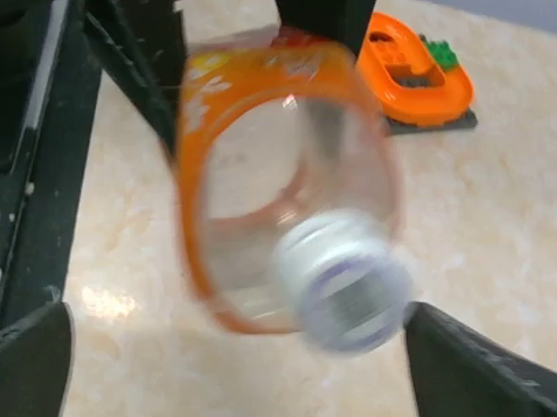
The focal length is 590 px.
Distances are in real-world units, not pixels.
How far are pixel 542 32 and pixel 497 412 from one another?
30.89 inches

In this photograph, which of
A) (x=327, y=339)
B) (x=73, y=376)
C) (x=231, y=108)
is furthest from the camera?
(x=73, y=376)

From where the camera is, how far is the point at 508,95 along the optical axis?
0.669m

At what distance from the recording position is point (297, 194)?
0.531 feet

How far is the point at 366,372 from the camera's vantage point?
1.369 ft

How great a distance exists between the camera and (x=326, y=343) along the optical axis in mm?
135

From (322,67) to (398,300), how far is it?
79 millimetres

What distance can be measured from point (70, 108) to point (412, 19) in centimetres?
41.3

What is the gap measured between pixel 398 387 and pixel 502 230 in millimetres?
202

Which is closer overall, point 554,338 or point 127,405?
point 127,405

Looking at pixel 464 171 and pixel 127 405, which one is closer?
pixel 127 405

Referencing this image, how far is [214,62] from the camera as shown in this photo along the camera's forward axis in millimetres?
179

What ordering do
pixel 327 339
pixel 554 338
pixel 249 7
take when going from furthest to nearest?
pixel 249 7 > pixel 554 338 > pixel 327 339

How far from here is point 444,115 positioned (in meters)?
0.576

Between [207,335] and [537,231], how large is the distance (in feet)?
1.100

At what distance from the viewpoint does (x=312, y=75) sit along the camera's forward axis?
0.175m

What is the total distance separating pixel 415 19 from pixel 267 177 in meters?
0.594

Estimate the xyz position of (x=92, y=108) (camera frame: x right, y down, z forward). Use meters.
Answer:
(-0.152, -0.082, 0.482)

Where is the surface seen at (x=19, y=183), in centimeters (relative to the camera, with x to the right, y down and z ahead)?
(-18.5, -1.8, 41.6)

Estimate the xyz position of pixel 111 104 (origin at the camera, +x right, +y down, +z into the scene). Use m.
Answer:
(-0.138, -0.085, 0.487)

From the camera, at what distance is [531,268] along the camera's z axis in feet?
1.731

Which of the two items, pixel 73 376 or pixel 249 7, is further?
pixel 249 7

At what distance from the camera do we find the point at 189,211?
17.6 cm
